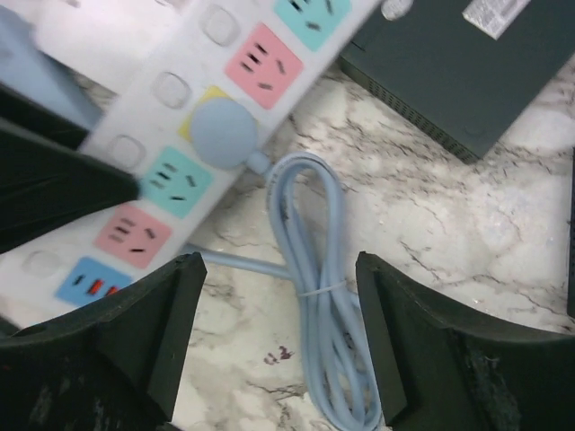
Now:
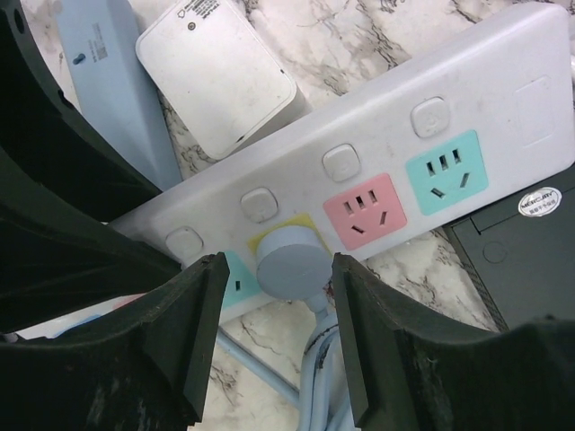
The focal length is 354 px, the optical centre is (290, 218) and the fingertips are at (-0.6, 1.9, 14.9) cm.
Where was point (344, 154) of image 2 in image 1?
[218, 17]
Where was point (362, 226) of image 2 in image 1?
[268, 82]
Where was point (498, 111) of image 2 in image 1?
out of view
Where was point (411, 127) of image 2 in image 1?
out of view
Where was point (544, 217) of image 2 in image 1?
[407, 15]
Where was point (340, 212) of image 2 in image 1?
[242, 74]
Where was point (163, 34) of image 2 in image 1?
[56, 19]
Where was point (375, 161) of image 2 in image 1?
[247, 14]
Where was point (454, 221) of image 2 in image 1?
[341, 49]
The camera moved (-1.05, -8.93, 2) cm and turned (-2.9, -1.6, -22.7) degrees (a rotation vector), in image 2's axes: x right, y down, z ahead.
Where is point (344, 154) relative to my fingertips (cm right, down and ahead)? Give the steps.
Match in image 1: (218, 17)
Lens distortion: small
Without the rotation = (218, 17) rotated by (2.9, 1.6, 22.7) degrees = (315, -17)
Disparity in y = -17 - 154 = -171 px
Pixels from centre = -17 - 218 = -235 px
Depth = (focal length * move down - pixels from centre * move ahead) / disparity = (354 * (-8.93) - (-235) * 2) / (-171) = (-3161.22 - (-470)) / (-171) = -2691.22 / (-171) = 15.7 cm
Right of the camera = (x - centre x) * depth / focal length = (344 - 290) * 15.7 / 354 = 2.4 cm
Down from the camera = (y - centre y) * depth / focal length = (154 - 218) * 15.7 / 354 = -2.8 cm
Offset = (right, down, depth) - fingertips = (2.4, -2.8, 15.7) - (-0.6, 1.9, 14.9) = (3.0, -4.7, 0.8) cm
Is that point where the fingertips would close? no
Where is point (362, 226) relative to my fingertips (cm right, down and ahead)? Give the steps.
Match in image 1: (268, 82)
Lens distortion: small
Without the rotation = (268, 82) rotated by (2.9, 1.6, 22.7) degrees = (336, 65)
Disparity in y = 65 - 226 = -161 px
Pixels from centre = 65 - 218 = -153 px
Depth = (focal length * move down - pixels from centre * move ahead) / disparity = (354 * (-8.93) - (-153) * 2) / (-161) = (-3161.22 - (-306)) / (-161) = -2855.22 / (-161) = 17.7 cm
Right of the camera = (x - centre x) * depth / focal length = (362 - 290) * 17.7 / 354 = 3.6 cm
Down from the camera = (y - centre y) * depth / focal length = (226 - 218) * 17.7 / 354 = 0.4 cm
Offset = (right, down, depth) - fingertips = (3.6, 0.4, 17.7) - (-0.6, 1.9, 14.9) = (4.2, -1.5, 2.8) cm
Is that point where the fingertips would close? no
